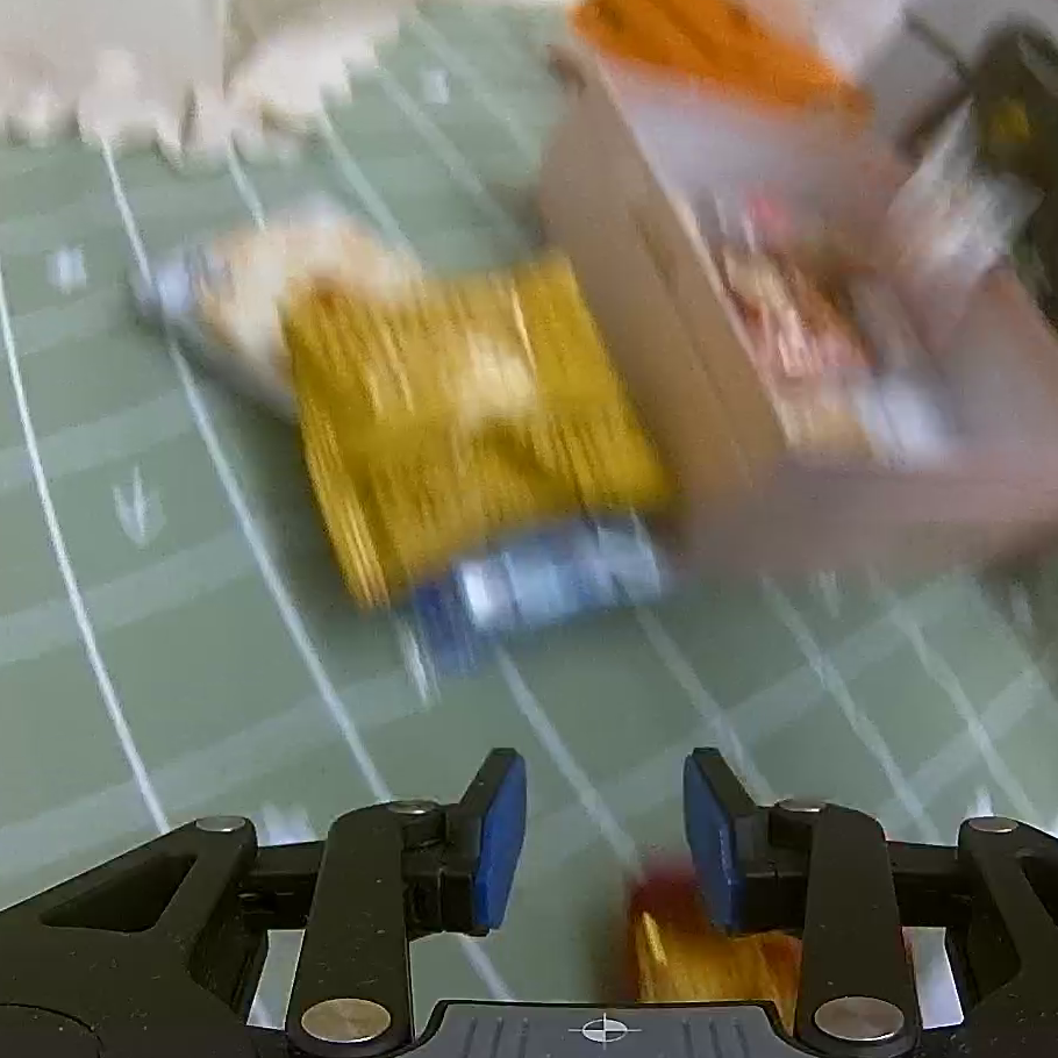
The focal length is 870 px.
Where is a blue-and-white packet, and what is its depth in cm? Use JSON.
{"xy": [534, 591], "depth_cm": 22.4}
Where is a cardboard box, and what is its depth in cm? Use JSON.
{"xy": [714, 348], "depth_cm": 24.0}
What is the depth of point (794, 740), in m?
0.250
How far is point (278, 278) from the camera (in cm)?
23.8
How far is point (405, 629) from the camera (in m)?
0.218
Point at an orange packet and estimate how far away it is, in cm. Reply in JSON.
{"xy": [692, 33], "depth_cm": 38.6}
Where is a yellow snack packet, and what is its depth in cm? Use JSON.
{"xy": [471, 417], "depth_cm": 21.3}
